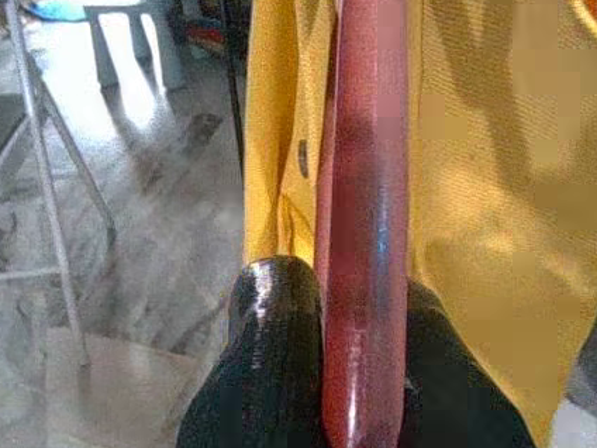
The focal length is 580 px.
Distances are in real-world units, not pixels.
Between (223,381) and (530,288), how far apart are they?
8.0 cm

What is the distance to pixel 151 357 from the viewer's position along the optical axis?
101.9 centimetres

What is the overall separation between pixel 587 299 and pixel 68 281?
0.996 meters

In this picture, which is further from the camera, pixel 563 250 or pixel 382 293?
pixel 563 250

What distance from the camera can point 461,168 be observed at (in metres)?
0.124

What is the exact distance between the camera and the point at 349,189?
0.221 ft

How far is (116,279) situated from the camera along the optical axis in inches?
46.34

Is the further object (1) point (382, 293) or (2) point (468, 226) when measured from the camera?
(2) point (468, 226)

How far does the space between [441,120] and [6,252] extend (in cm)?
133.7

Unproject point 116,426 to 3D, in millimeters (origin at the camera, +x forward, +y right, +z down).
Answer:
(924, -301, 335)

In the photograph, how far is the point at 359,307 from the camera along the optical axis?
62 millimetres

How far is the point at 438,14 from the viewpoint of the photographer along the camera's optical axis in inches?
4.46

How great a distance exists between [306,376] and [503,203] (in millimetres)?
73

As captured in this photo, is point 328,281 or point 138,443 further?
point 138,443

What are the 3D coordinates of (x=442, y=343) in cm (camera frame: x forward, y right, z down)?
(7.2, 1.8, 1.5)

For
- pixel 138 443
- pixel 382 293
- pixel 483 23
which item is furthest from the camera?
pixel 138 443

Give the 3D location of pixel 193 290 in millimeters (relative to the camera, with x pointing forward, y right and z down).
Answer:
(1136, -210, 135)

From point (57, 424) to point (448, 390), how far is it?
1.016m

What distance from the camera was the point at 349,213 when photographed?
0.066 meters

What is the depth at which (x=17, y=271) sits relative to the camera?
110.7 centimetres

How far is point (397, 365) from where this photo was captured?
0.200ft

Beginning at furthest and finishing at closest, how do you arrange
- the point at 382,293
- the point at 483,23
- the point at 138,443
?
1. the point at 138,443
2. the point at 483,23
3. the point at 382,293
